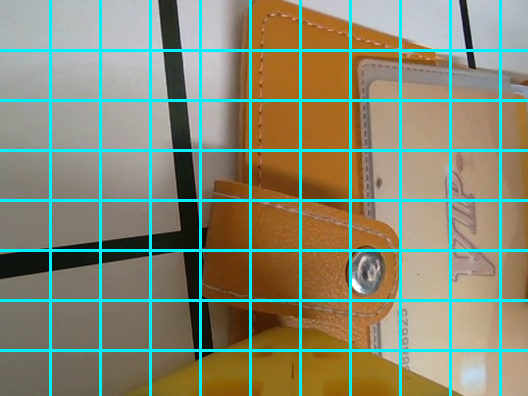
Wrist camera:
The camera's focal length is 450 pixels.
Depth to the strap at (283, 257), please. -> 7.9cm.
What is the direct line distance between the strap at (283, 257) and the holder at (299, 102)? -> 3.8cm.
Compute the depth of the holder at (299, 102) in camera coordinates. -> 9.9cm.
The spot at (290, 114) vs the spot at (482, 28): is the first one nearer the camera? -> Yes.
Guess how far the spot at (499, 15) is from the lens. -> 15.1cm.
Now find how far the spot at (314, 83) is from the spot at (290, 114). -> 1.0cm.
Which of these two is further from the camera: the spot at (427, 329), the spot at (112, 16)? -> The spot at (427, 329).
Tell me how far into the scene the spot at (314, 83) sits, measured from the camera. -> 10.1cm.
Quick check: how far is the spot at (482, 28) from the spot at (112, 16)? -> 12.0cm.
